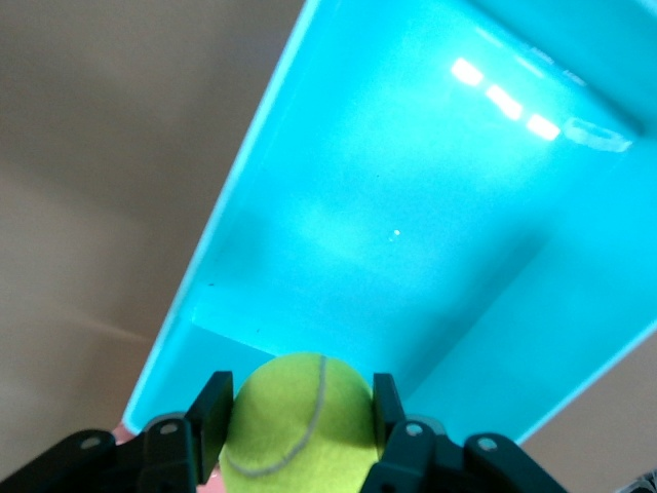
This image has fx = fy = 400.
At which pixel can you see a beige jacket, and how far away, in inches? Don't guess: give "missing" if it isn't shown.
missing
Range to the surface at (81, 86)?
about 8.4 inches
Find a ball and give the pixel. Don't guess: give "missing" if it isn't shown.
(299, 416)
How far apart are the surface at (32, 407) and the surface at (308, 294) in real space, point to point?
about 11.0 inches
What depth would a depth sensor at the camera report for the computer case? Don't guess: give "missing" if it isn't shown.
missing
